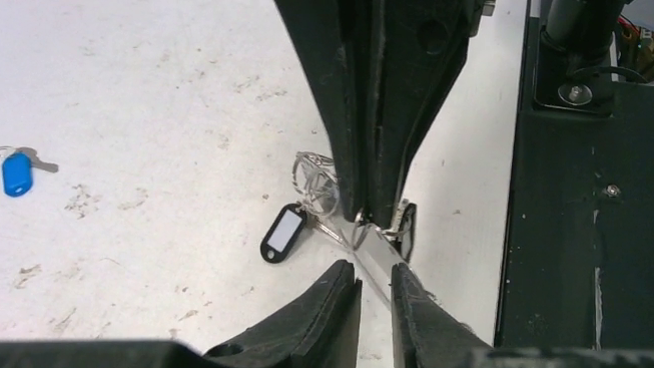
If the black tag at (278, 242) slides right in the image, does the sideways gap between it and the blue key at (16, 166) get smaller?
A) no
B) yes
A
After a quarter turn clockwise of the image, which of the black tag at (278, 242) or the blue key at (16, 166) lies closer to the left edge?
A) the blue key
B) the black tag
B
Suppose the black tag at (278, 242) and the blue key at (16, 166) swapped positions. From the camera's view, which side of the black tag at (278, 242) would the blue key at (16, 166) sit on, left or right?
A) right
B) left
A
